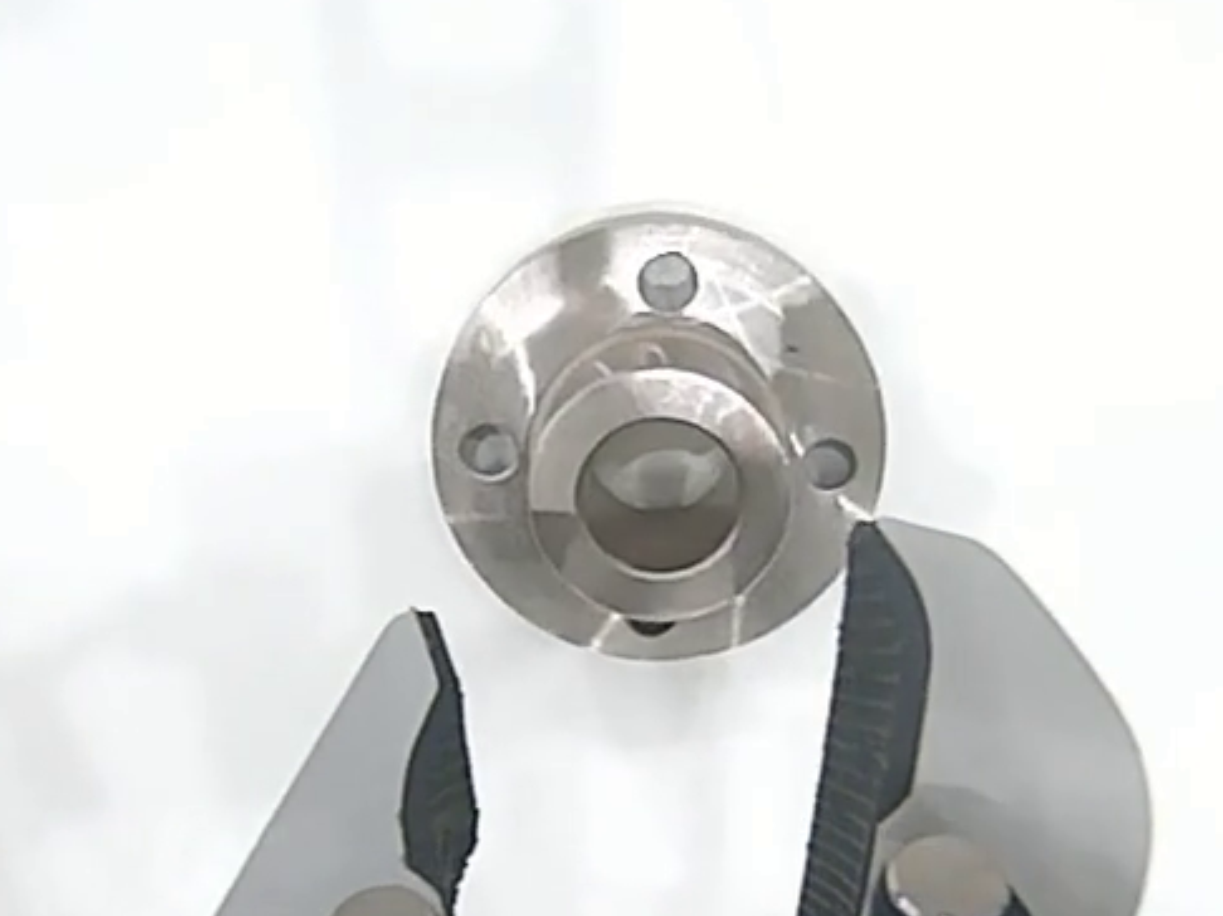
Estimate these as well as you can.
grip width for the round silver metal flange located at [660, 441]: 5.3 centimeters
